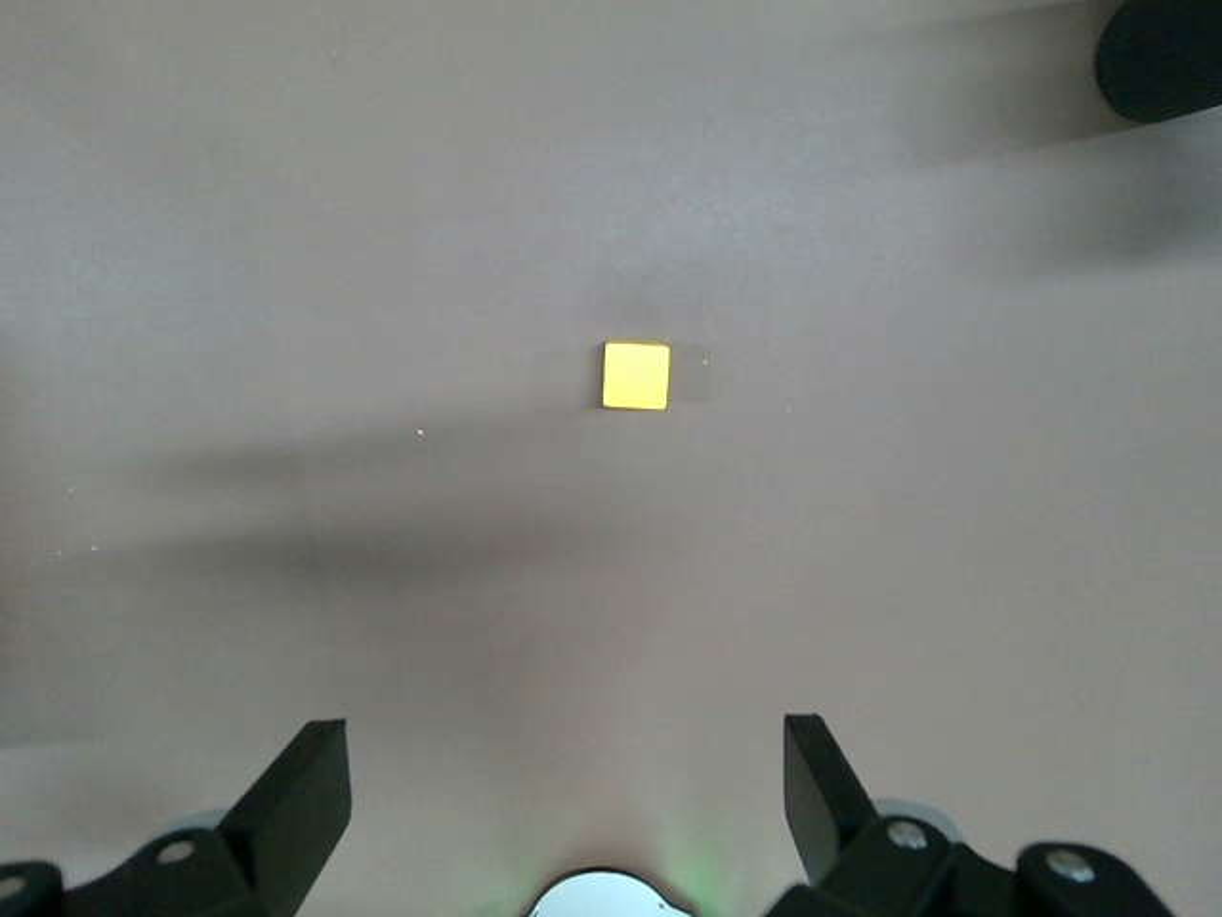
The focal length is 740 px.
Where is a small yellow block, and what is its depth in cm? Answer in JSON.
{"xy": [634, 367], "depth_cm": 56.8}
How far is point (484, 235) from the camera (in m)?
0.594
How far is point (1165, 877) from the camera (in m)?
0.724
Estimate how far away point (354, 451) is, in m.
0.633
